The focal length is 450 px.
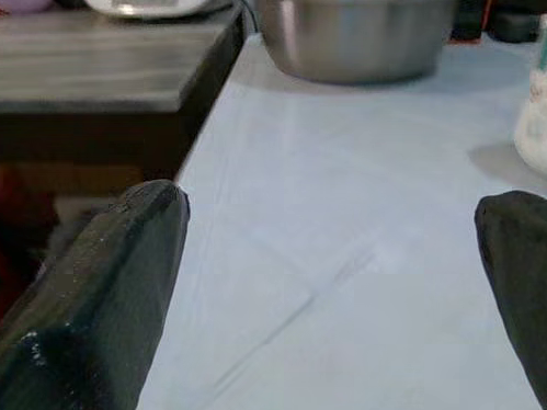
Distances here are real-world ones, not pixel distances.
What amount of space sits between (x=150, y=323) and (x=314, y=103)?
40.6cm

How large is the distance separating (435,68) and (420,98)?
0.120 meters

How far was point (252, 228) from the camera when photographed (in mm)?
278

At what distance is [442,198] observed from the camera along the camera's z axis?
30.1 centimetres

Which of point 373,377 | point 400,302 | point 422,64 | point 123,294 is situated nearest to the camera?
point 123,294

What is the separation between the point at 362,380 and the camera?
18.8cm

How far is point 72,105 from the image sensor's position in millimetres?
494

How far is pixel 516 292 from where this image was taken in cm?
8.6

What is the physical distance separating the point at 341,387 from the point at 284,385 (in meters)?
0.023

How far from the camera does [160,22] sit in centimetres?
81.7

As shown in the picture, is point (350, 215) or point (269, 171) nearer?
point (350, 215)

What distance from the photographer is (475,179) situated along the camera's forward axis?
323mm

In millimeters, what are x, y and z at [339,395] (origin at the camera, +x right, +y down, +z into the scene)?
(26, 76, 183)

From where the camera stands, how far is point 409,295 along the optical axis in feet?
0.747

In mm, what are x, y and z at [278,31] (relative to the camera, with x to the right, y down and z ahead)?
(6, -197, 497)

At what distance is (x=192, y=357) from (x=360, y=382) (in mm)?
72

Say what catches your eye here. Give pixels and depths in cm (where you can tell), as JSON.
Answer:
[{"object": "white table", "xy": [371, 264], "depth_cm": 24.7}, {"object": "steel bowl", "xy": [360, 22]}]

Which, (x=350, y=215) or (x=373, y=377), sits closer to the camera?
(x=373, y=377)
